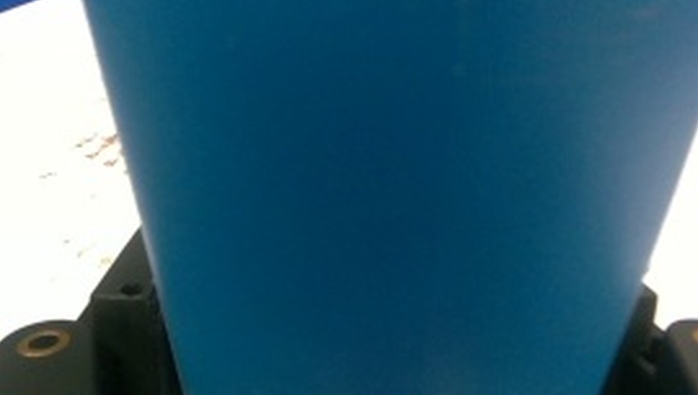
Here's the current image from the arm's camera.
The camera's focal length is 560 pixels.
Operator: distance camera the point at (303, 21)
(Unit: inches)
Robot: 1.6 in
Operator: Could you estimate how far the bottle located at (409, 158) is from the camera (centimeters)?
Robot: 4.4 cm
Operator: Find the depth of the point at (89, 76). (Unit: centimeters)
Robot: 34.7 cm
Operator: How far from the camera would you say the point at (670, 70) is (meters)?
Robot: 0.046 m
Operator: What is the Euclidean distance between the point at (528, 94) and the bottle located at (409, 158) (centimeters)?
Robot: 1.0 cm
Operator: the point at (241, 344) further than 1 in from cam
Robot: yes
